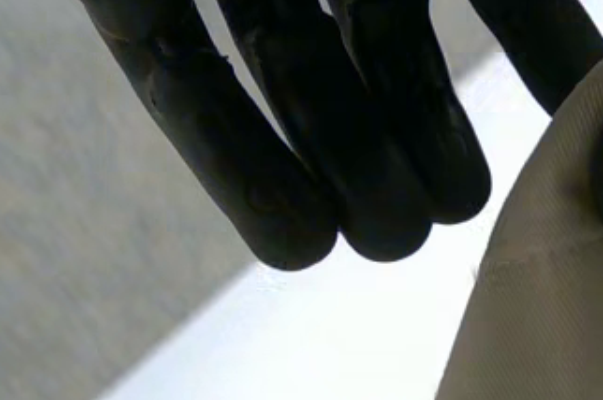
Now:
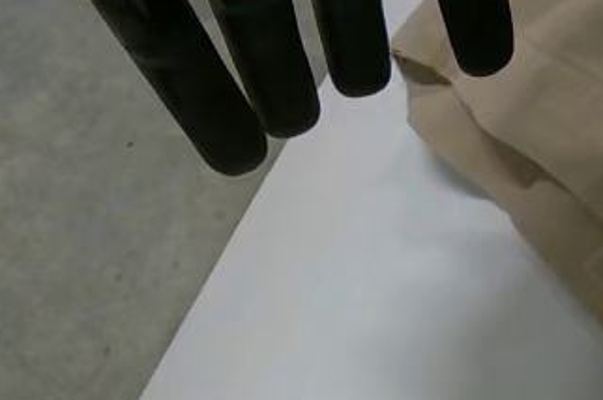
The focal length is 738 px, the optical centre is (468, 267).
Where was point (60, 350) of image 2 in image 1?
[172, 259]
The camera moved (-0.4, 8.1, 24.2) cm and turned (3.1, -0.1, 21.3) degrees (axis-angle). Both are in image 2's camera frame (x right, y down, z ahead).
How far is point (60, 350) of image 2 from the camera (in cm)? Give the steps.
Same point in image 1: (172, 259)
Lens distortion: small
With the camera's turn undone = (172, 259) rotated by (-3.1, 0.1, -21.3) degrees = (197, 406)
Shift in x = 197 − 60 = 137 px
Pixels from centre = 197 − 468 = -271 px
Depth = (focal length × move right − pixels from centre × move ahead) ÷ shift = (738 × (-0.4) − (-271) × 24.2) ÷ 137 = (-295.2 − (-6558.2)) ÷ 137 = 6263 ÷ 137 = 45.7 cm
